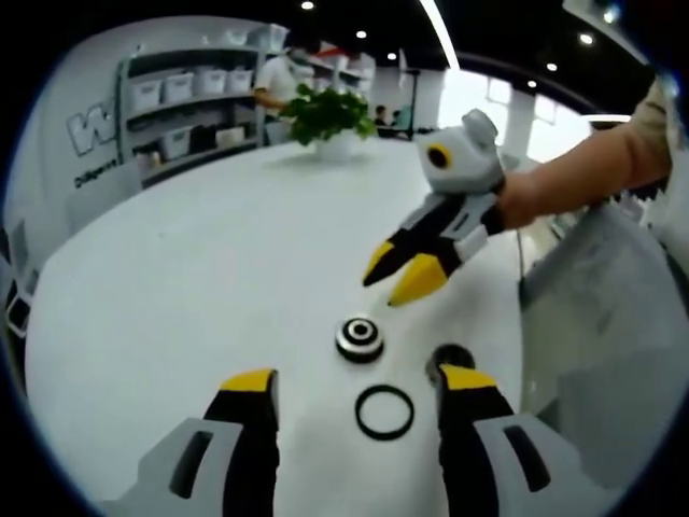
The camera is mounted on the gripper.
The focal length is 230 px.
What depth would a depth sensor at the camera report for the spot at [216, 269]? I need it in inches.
It's roughly 10 inches from the lens.
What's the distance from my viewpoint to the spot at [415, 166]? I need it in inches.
It's roughly 33 inches from the lens.
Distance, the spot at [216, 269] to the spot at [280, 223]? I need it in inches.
Somewhere around 6 inches.
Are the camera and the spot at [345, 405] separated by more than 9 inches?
No.
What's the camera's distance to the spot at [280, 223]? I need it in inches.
15 inches, roughly.
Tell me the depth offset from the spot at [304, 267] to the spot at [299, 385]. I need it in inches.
Estimated -5 inches.
